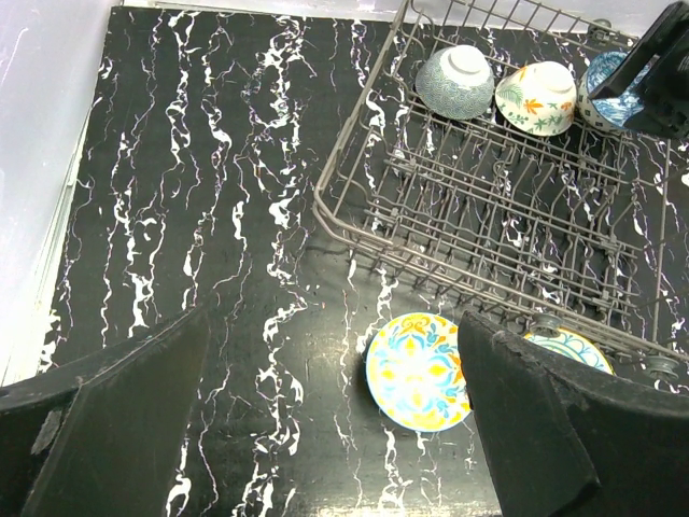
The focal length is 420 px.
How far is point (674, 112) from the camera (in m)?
0.459
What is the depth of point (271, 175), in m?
0.555
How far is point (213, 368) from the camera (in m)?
0.465
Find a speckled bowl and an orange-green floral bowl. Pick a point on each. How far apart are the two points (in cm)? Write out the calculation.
Speckled bowl: pixel (455, 81), depth ≈ 56.5 cm
Orange-green floral bowl: pixel (536, 97), depth ≈ 57.7 cm
Difference across the image ≈ 11.7 cm
Depth difference = 57.7 − 56.5 = 1.2 cm
Distance = √(difference across the image² + depth difference²) = √(11.7² + 1.2²) = 11.8 cm
